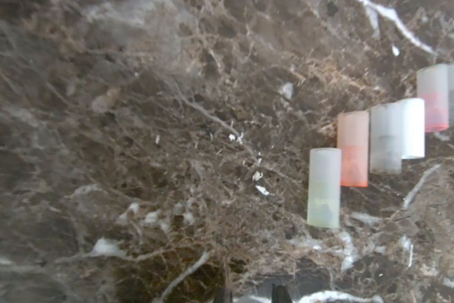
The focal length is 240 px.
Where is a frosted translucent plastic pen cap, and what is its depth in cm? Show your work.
Pixel: (325, 158)
Edge pixels: (322, 226), (326, 148)
Apparent size = √((326 - 322)² + (226 - 148)²) = 78 px
Real size ≈ 3.5 cm
Distance = focal length · real size / apparent size = 240 · 3.5 / 78 = 10.8 cm
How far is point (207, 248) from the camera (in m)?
0.107
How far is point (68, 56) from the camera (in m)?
0.094
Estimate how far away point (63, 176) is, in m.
0.091
